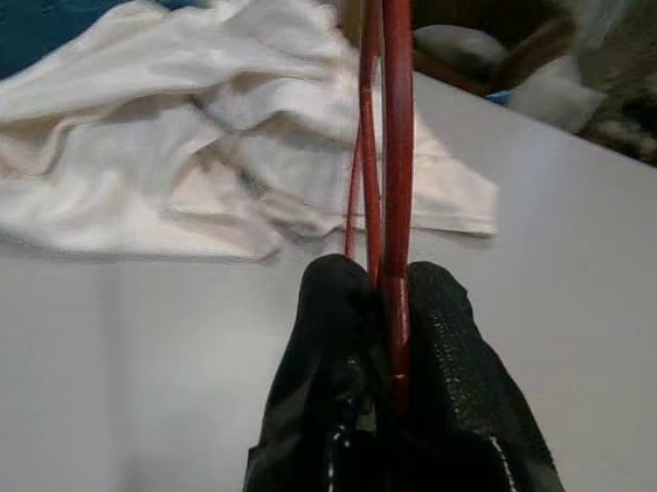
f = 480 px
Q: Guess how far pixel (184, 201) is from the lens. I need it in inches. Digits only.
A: 12.0
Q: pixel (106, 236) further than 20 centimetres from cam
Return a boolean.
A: True
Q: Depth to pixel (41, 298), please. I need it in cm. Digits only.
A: 24.4
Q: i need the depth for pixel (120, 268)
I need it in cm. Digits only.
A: 26.9
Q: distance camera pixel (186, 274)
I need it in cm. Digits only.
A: 27.7
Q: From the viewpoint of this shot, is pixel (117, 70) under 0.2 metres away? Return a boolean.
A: False
